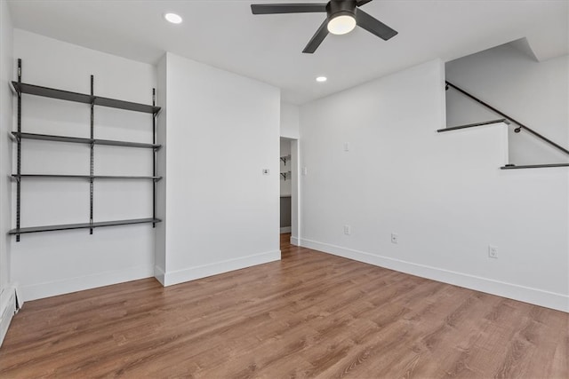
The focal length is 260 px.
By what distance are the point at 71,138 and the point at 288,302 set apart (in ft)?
8.61

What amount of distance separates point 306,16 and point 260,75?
4.38 ft

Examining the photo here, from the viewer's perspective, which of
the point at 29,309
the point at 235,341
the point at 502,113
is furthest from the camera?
the point at 502,113

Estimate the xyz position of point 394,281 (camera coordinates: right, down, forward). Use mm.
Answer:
(1267, 1067, 3045)

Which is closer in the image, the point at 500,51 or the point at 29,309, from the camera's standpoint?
the point at 29,309

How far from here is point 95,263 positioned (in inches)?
113

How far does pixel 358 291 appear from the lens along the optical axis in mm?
2754

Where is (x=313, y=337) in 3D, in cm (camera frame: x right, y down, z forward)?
(21, 107, 191)

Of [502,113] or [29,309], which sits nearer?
[29,309]

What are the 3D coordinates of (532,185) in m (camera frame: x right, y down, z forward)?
(2.35, -0.04, 2.50)

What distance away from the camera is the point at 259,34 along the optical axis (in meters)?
2.57

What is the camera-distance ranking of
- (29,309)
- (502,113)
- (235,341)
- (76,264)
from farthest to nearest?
1. (502,113)
2. (76,264)
3. (29,309)
4. (235,341)

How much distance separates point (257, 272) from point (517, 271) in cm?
276

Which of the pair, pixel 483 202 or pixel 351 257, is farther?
pixel 351 257

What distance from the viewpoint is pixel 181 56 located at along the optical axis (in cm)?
302

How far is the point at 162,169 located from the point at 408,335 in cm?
288

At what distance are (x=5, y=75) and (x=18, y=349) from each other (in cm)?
211

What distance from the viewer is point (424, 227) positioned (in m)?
3.23

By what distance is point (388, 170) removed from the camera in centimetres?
359

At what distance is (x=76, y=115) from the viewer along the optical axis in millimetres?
2744

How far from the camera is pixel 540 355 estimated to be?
67.9 inches

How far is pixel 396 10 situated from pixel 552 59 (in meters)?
2.35

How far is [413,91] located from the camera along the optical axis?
10.9 ft
